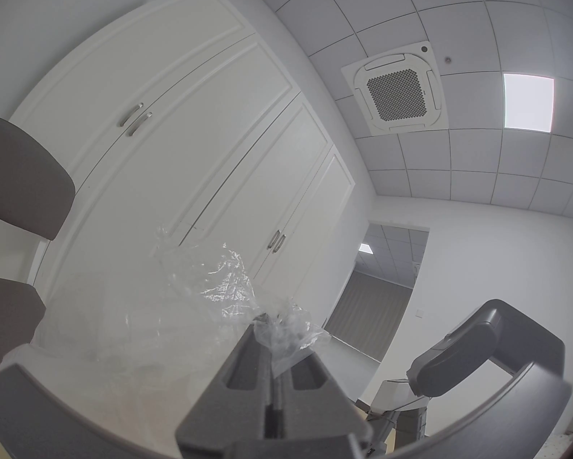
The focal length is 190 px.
How far back from the lens is the point at (169, 157)?
=> 0.552 m
From this vantage point, how far off is the point at (380, 111)?
=> 1.728 m
camera distance: the point at (323, 201) less than the point at (396, 214)?
=> yes
